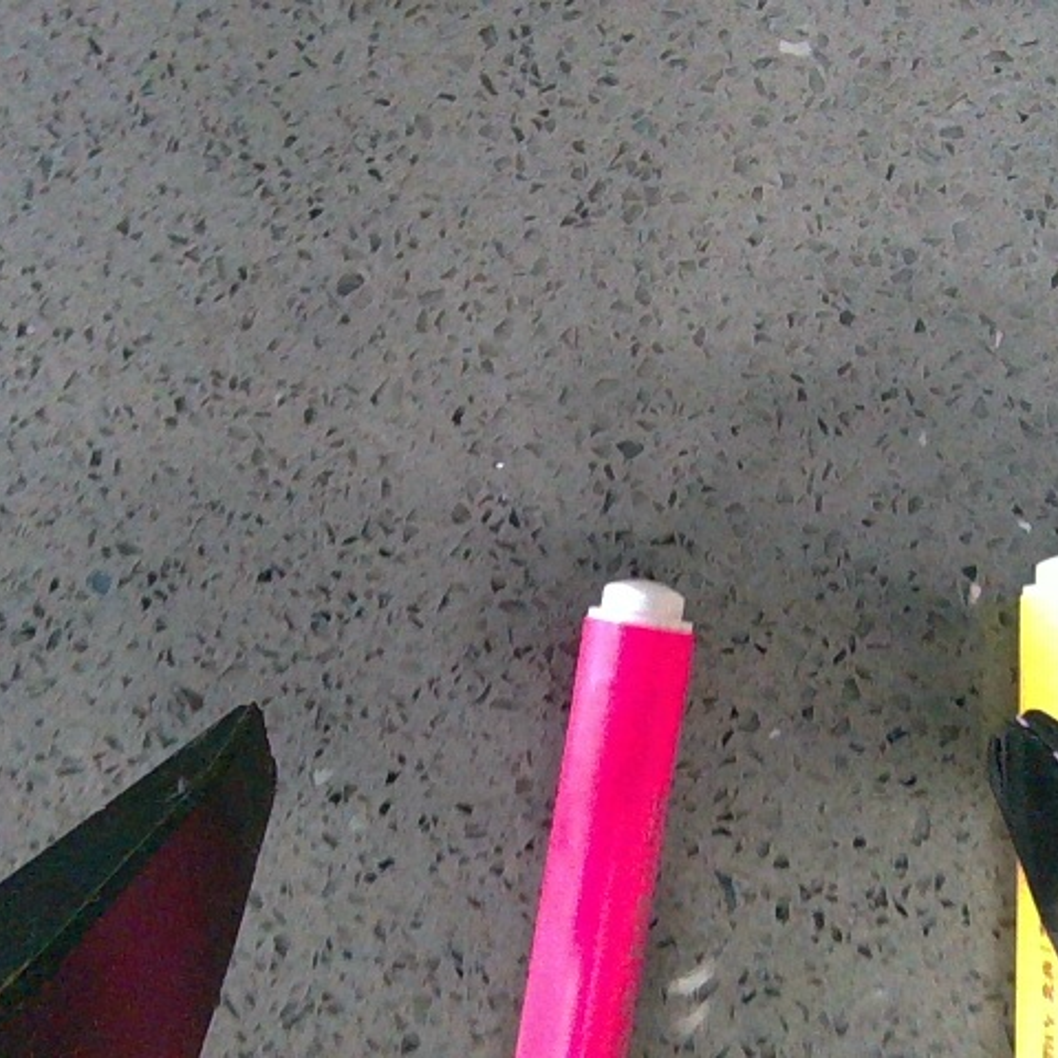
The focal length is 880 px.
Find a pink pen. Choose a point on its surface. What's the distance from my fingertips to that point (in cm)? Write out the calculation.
Where the fingertips would meet: pixel (617, 736), depth ≈ 10.0 cm
Pink pen: pixel (638, 638), depth ≈ 11.7 cm
Ahead = object depth - fingertip depth = 11.7 - 10.0 = 1.7 cm
Right of the fingertips ≈ 0.4 cm
Down from the fingertips ≈ -0.9 cm
Total distance = √(ahead² + right² + down²) = √(1.7² + 0.4² + (-0.9)²) = 2.0 cm
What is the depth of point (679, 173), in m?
0.137
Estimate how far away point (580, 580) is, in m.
0.131
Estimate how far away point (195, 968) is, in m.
0.083
